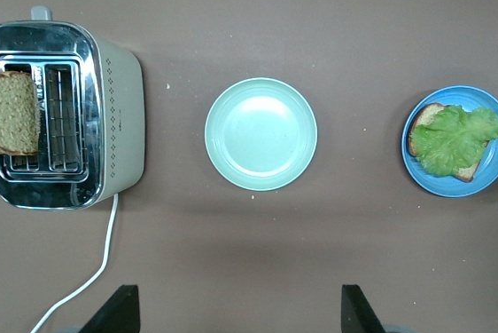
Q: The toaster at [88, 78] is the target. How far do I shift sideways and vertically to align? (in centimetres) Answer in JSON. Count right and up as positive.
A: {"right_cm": -21.8, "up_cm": 14.5}
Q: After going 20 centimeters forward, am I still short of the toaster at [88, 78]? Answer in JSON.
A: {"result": true}
